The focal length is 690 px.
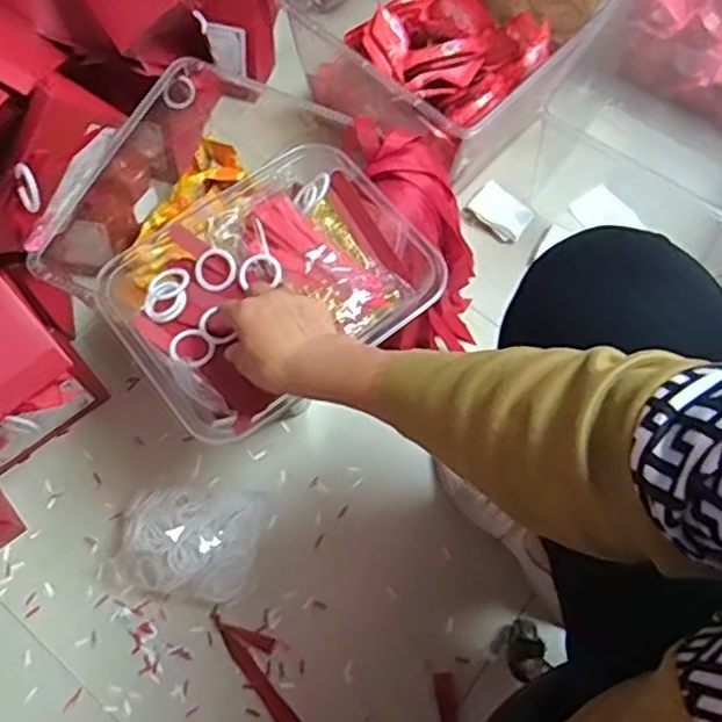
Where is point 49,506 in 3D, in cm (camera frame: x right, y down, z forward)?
(-34.2, 16.0, 75.7)

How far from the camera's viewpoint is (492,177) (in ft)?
2.999

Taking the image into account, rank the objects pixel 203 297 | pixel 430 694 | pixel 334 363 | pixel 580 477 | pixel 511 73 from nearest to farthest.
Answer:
pixel 580 477
pixel 334 363
pixel 203 297
pixel 430 694
pixel 511 73

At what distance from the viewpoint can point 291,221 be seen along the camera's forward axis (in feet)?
2.066

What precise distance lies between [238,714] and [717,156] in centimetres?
95.0

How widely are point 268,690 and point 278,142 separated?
0.683 meters

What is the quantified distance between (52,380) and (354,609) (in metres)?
0.384

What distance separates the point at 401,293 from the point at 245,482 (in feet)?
0.953

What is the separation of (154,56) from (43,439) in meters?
0.437

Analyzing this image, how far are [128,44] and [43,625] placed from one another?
590mm

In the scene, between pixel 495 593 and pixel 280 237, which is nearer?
pixel 280 237

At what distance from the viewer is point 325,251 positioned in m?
0.620

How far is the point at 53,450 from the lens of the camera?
777mm

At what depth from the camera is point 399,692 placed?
0.710 meters

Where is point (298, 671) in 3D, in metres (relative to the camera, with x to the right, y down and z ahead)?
(-0.064, 0.319, 0.709)

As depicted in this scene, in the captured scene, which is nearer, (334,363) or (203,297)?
(334,363)

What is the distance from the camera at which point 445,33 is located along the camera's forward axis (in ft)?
3.159

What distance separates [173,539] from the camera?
2.257ft

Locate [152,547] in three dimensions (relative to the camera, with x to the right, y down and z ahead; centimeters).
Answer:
(-21.0, 18.8, 69.5)

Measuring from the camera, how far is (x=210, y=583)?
71.3 cm

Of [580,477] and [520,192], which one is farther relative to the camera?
[520,192]

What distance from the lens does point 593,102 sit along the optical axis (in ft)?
3.298

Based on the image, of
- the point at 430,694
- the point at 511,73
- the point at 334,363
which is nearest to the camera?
the point at 334,363
